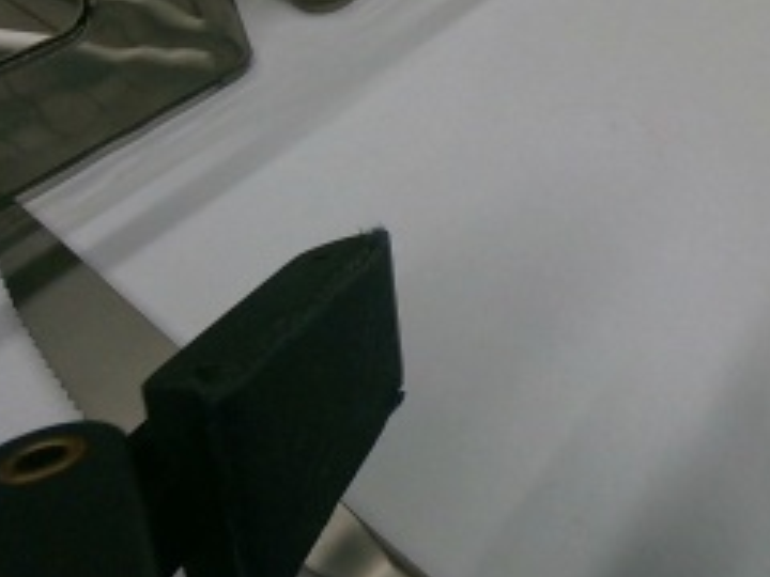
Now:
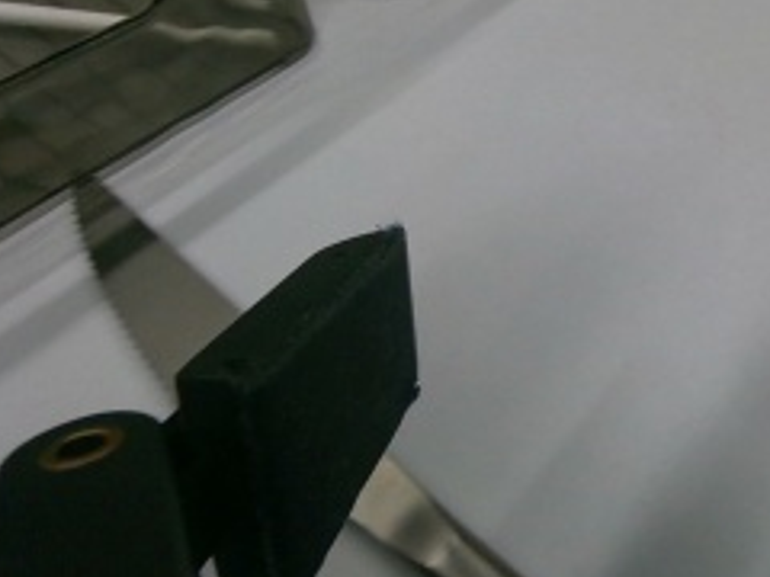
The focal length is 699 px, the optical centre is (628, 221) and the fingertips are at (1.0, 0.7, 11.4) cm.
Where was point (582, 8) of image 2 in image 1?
[526, 28]
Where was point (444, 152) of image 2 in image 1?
[387, 171]
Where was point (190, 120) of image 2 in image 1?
[118, 142]
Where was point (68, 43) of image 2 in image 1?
out of view
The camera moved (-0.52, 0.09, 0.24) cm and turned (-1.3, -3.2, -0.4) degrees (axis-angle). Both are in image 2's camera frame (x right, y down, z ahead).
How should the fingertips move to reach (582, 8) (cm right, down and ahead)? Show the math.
Same point in image 1: (526, 28)
Lens distortion: small
With the camera's turn undone = (526, 28) rotated by (1.3, 3.2, 0.4) degrees = (566, 12)
Shift in x = 566 - 582 = -16 px
Pixels from centre = 566 - 628 = -62 px
Depth = (focal length × move right - pixels from centre × move ahead) / shift = (699 × (-0.52) - (-62) × 0.24) / (-16) = (-363.48 - (-14.88)) / (-16) = -348.6 / (-16) = 21.8 cm
Right of the camera = (x - centre x) × depth / focal length = (582 - 628) × 21.8 / 699 = -1.4 cm
Down from the camera = (y - centre y) × depth / focal length = (8 - 221) × 21.8 / 699 = -6.6 cm
From the fingertips = (right, down, depth) - fingertips = (-1.4, -6.6, 21.8) - (1.0, 0.7, 11.4) = (-2.4, -7.3, 10.4) cm
Between the fingers? no
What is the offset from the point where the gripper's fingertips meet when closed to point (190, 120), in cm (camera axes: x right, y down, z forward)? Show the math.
Same point in image 1: (118, 142)
Lens distortion: small, but the point shifts too little to triangulate reliably
Estimated depth ≈ 17.8 cm
Right of the camera = (x - centre x) × depth / focal length = (190 - 628) × 17.8 / 699 = -11.2 cm
Down from the camera = (y - centre y) × depth / focal length = (120 - 221) × 17.8 / 699 = -2.6 cm
From the fingertips = (right, down, depth) - fingertips = (-11.2, -2.6, 17.8) - (1.0, 0.7, 11.4) = (-12.2, -3.3, 6.4) cm
Between the fingers? no
